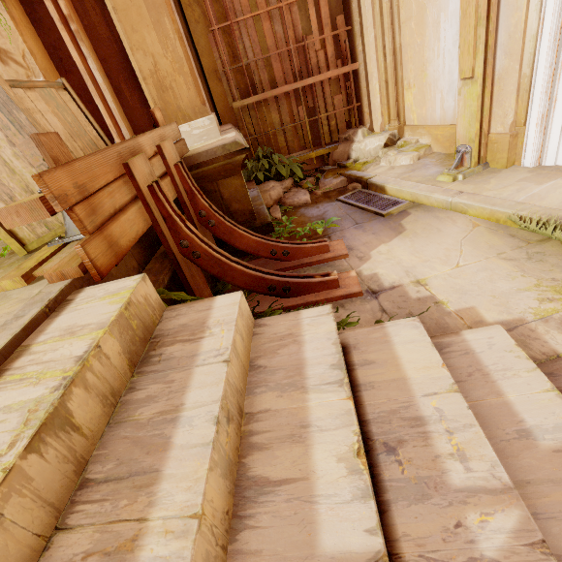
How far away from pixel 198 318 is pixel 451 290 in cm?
206

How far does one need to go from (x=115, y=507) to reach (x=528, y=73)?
194 inches

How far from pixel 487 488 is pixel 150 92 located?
457 centimetres

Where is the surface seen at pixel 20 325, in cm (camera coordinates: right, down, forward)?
(-122, 20, 143)

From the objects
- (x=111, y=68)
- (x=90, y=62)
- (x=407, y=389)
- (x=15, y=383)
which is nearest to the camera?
(x=15, y=383)

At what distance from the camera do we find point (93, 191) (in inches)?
72.0

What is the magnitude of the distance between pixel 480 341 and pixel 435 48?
4.53 meters

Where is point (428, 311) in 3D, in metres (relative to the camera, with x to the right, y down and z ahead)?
(1.15, 0.23, 2.45)

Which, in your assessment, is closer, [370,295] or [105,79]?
[370,295]

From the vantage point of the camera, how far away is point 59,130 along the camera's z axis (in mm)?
2270

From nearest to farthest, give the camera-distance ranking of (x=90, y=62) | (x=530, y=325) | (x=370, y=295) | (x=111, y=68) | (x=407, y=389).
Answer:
(x=407, y=389) < (x=530, y=325) < (x=370, y=295) < (x=90, y=62) < (x=111, y=68)

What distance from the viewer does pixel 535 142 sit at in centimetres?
356

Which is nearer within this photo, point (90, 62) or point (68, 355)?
point (68, 355)

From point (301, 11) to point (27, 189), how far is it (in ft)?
16.3

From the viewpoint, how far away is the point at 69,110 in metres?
2.48

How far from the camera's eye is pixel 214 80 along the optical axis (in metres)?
5.22

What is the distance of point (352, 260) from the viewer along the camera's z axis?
10.9 ft

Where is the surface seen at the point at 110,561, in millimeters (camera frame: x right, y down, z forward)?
(-451, 740, 829)

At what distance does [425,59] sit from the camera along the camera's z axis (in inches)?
179

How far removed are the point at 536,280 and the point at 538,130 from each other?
219 cm

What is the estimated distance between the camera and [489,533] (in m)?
1.02

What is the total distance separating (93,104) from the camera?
3897mm
